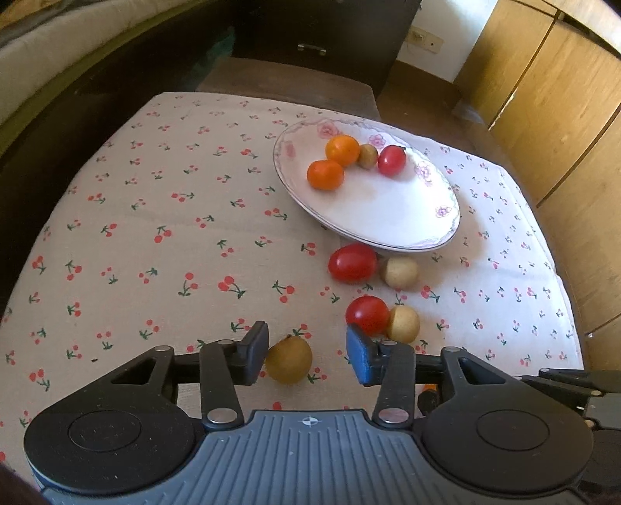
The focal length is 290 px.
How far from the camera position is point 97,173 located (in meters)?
0.216

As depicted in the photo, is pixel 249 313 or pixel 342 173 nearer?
pixel 249 313

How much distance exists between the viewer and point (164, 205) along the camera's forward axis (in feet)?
0.713

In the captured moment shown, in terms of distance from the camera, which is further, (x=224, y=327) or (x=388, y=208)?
(x=388, y=208)

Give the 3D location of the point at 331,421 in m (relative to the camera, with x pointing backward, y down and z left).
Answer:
(-0.060, 0.036, -0.005)

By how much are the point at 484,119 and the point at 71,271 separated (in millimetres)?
1337

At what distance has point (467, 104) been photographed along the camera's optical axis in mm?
1042

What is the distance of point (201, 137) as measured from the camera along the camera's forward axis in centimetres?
28.0

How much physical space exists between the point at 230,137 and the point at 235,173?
0.208 feet

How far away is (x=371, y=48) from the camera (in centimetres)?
75.0

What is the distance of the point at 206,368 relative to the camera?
82 millimetres

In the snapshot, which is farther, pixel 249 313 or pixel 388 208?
pixel 388 208

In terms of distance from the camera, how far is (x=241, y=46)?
0.738m

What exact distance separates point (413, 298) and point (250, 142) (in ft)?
0.752

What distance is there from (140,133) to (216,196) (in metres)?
0.142

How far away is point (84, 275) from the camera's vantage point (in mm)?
165

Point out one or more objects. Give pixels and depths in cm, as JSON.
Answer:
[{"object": "yellow-brown fruit", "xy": [289, 359], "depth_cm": 15.8}]

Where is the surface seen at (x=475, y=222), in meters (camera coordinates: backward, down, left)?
(-0.310, -0.050, -0.201)
